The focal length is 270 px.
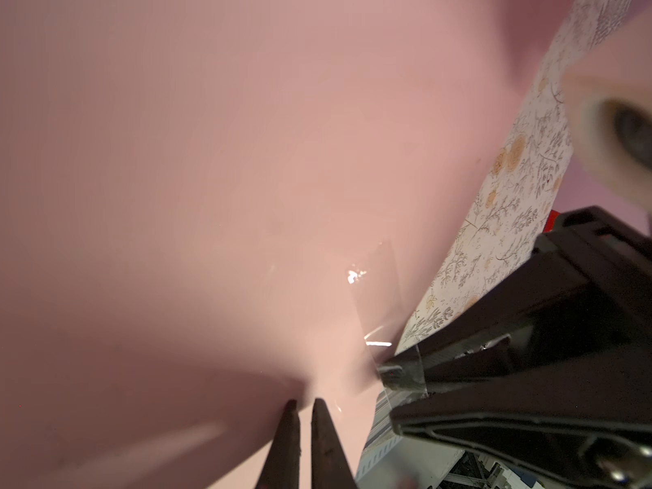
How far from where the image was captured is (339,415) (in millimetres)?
112

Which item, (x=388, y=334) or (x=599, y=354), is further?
(x=388, y=334)

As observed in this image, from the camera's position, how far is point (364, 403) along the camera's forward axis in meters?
0.123

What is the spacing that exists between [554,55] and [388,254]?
1.209ft

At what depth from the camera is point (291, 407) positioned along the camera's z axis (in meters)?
0.084

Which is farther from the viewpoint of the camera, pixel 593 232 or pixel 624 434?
pixel 593 232

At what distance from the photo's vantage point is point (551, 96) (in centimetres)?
35.0

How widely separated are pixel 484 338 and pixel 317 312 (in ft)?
0.234

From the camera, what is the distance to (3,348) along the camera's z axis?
3.7 centimetres

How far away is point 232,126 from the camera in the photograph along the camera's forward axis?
0.045 meters

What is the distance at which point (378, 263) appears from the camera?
8.7 centimetres

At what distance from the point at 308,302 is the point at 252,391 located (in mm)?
28

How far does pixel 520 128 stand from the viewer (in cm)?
32.3

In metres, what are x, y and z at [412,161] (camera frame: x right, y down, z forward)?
(0.022, -0.020, 0.073)

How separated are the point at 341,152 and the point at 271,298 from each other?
35 mm

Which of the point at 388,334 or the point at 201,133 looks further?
the point at 388,334

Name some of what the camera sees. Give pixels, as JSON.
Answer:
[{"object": "clear tape strip", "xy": [375, 297]}]

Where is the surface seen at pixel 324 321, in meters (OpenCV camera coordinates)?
(-0.001, 0.023, 0.084)
